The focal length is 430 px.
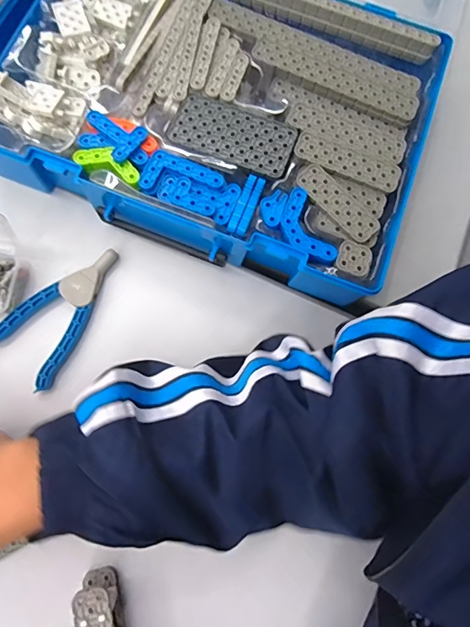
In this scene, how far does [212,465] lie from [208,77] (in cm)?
31.3

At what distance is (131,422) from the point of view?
0.842 ft

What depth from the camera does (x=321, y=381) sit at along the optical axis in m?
0.29

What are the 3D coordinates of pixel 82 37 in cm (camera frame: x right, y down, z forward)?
(-13.2, -23.9, 34.7)

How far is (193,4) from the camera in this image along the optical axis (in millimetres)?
374

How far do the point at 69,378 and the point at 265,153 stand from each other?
10.06 inches

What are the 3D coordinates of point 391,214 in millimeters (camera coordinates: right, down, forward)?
(127, -81, 351)

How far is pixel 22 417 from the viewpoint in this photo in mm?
359

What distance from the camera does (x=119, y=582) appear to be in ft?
1.13

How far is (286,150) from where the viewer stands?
351 millimetres

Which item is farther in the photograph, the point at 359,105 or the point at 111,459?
the point at 359,105

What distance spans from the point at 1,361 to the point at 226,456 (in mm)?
222

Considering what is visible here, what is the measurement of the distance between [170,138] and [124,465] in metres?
0.25

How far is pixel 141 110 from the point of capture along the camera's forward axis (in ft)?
1.16

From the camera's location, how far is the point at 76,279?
36.8 centimetres

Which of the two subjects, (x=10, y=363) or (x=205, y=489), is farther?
(x=10, y=363)

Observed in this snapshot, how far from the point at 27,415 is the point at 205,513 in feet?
0.59

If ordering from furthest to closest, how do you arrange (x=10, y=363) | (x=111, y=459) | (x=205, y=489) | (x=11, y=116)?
(x=10, y=363), (x=11, y=116), (x=205, y=489), (x=111, y=459)

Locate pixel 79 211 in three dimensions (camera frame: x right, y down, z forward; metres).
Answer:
(-0.147, -0.097, 0.392)

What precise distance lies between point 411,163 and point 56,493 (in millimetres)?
354

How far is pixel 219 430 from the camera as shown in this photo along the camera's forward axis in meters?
0.27

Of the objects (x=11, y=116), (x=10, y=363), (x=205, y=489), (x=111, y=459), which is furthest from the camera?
(x=10, y=363)
